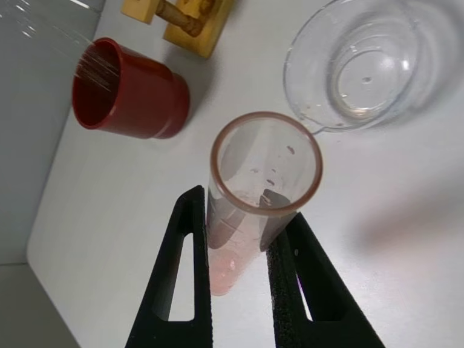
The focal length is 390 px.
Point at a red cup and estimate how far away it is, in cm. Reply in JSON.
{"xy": [130, 94], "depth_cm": 33.7}
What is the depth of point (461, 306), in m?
0.236
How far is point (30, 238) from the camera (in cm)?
63.0
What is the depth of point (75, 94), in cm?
37.6
